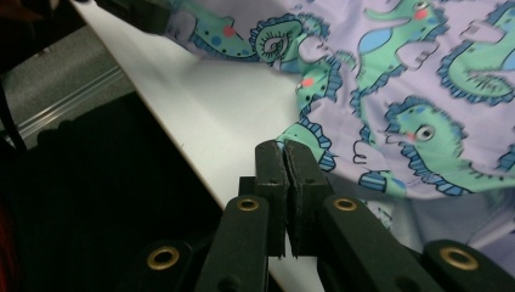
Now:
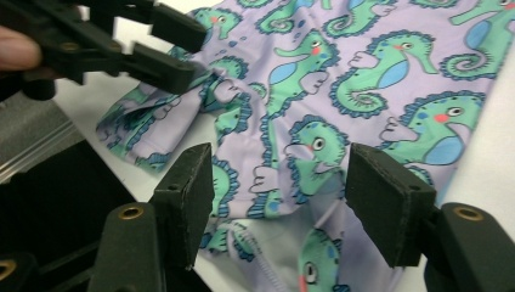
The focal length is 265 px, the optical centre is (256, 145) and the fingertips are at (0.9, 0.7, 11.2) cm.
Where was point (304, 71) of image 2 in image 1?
[402, 39]
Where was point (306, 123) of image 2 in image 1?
[409, 106]
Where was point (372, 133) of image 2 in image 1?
[499, 125]
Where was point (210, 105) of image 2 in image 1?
[290, 62]
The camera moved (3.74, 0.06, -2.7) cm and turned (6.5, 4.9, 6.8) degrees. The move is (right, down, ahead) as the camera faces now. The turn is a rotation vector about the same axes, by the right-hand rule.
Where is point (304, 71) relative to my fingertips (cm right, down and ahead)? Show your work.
Match in image 1: (402, 39)
Lens distortion: small
With the camera's turn undone = (402, 39) rotated by (-6.5, -4.9, -6.8) degrees = (358, 62)
Disparity in x = 358 - 304 = 54 px
Pixels from centre = 358 - 256 = 102 px
Depth = (focal length * move right - pixels from centre * move ahead) / disparity = (265 * 3.74 - 102 * (-2.7)) / 54 = (991.1 - (-275.4)) / 54 = 1266.5 / 54 = 23.5 cm
Right of the camera = (x - centre x) * depth / focal length = (304 - 256) * 23.5 / 265 = 4.3 cm
Down from the camera = (y - centre y) * depth / focal length = (71 - 145) * 23.5 / 265 = -6.6 cm
From the fingertips = (right, down, depth) - fingertips = (4.3, -6.6, 23.5) - (0.9, 0.7, 11.2) = (3.4, -7.3, 12.3) cm
If I closed now, would that point be between the fingertips? no
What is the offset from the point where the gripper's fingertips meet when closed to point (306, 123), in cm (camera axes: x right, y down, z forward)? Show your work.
Match in image 1: (409, 106)
Lens distortion: small
With the camera's turn undone = (409, 106) rotated by (-6.5, -4.9, -6.8) degrees = (375, 122)
Disparity in x = 375 - 306 = 69 px
Pixels from centre = 375 - 256 = 119 px
Depth = (focal length * move right - pixels from centre * move ahead) / disparity = (265 * 3.74 - 119 * (-2.7)) / 69 = (991.1 - (-321.3)) / 69 = 1312.4 / 69 = 19.0 cm
Right of the camera = (x - centre x) * depth / focal length = (306 - 256) * 19.0 / 265 = 3.6 cm
Down from the camera = (y - centre y) * depth / focal length = (123 - 145) * 19.0 / 265 = -1.6 cm
From the fingertips = (right, down, depth) - fingertips = (3.6, -1.6, 19.0) - (0.9, 0.7, 11.2) = (2.7, -2.3, 7.8) cm
If I closed now, would that point be between the fingertips? no
